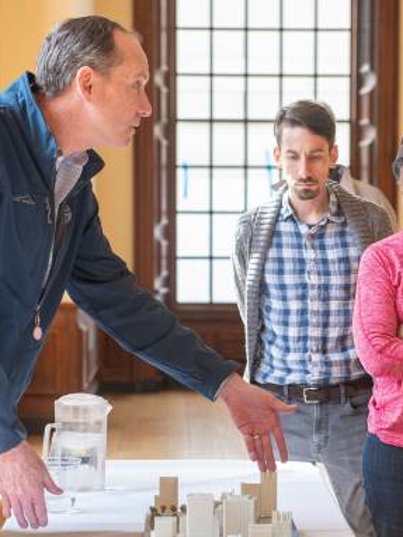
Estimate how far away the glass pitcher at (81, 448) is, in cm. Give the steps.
Edges: (80, 392), (71, 492)
True size ~ 21.1 cm
Size in pixels = sqrt((80 - 71)**2 + (492 - 392)**2) = 100 px
Focal length ~ 1380 px
Distance = focal length * true size / size in pixels = 1380 * 21.1 / 100 = 291.2 cm
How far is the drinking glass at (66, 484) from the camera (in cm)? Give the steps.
Edges: (62, 456), (65, 513)
True size ~ 11.5 cm
Size in pixels = sqrt((65 - 62)**2 + (513 - 456)**2) = 57 px
Distance = focal length * true size / size in pixels = 1380 * 11.5 / 57 = 278.4 cm
